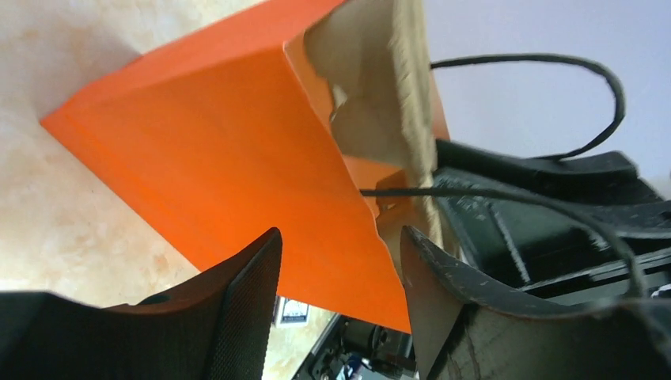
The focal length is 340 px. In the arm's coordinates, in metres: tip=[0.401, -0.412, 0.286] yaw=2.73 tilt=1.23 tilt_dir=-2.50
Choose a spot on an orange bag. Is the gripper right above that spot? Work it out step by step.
Orange bag: pixel (196, 130)
Where the gripper would land: (102, 225)
Offset right in the image ~ -0.022 m (measured parallel to the ground, though from here the point appears right of the landing spot)
Offset up in the image ~ 0.054 m
Image right, in the arm's axes = (cos(yaw), sin(yaw)) = (cos(2.73), sin(2.73)) = (-0.916, 0.400)
Image up, in the arm's axes = (-sin(yaw), cos(yaw)) = (-0.400, -0.916)
Move = offset right * image right + offset up * image up = -0.022 * (-0.916, 0.400) + 0.054 * (-0.400, -0.916) = (-0.001, -0.058) m
Target = tip + move = (0.401, -0.412) + (-0.001, -0.058) = (0.400, -0.470) m
Length of the move = sqrt((-0.001)**2 + (-0.058)**2) = 0.058 m
Lined up (within 0.02 m)? 0.058 >= 0.02, so no
